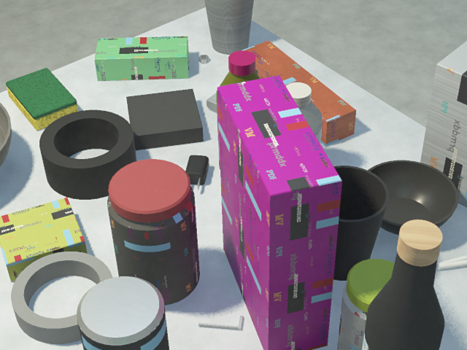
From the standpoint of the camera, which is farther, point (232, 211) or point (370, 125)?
point (370, 125)

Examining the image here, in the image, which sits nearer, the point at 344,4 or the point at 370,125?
the point at 370,125

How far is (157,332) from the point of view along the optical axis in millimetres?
700

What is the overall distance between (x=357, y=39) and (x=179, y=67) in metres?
1.479

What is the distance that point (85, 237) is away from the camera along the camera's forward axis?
0.923 meters

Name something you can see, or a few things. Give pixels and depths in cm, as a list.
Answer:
- box [39, 235]: 88.7 cm

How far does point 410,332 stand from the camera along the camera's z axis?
62.8 centimetres

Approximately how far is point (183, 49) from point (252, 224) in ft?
1.519

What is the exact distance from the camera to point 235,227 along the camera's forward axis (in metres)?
0.815

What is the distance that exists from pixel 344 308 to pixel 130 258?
0.208m

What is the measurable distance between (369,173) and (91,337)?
0.328 m

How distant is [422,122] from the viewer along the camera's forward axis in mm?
2210

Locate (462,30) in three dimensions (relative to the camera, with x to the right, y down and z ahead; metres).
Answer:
(0.696, -0.437, 2.546)

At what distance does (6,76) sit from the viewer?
241.0 centimetres

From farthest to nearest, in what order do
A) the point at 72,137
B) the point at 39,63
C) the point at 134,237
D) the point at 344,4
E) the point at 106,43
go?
the point at 344,4, the point at 39,63, the point at 106,43, the point at 72,137, the point at 134,237

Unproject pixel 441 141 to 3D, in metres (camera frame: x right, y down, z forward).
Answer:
(0.229, -0.036, 0.921)

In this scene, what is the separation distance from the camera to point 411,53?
2.458 meters

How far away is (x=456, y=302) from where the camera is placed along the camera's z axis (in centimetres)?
84.3
